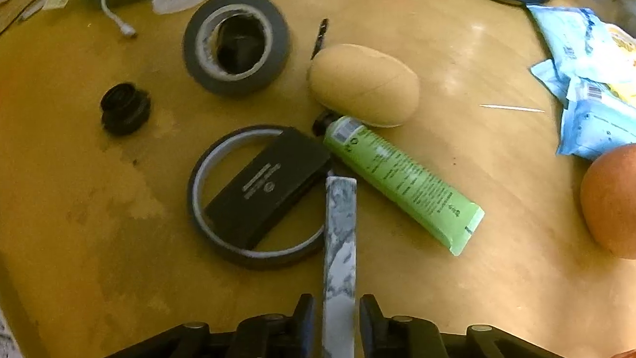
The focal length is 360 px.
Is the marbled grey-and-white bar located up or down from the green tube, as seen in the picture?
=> down
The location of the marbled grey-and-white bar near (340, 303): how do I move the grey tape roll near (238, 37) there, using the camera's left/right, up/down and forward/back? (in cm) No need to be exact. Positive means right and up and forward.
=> 7, -15, -8
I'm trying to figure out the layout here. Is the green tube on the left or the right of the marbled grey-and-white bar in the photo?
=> right
